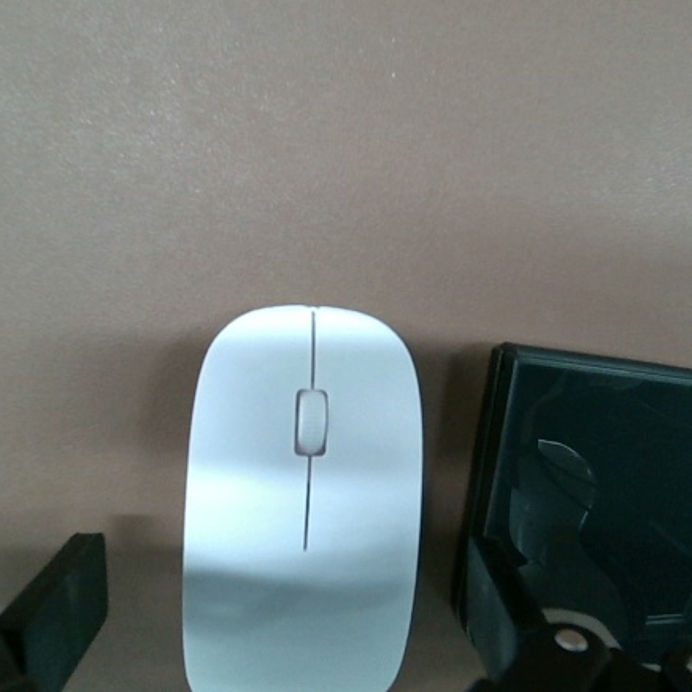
### To place a cup beside the white mouse on the side away from the black phone, should it go left or right of the white mouse in the image?
Left.

### Would the black phone appear on the left or right if this photo were shown mirrored?
Left.

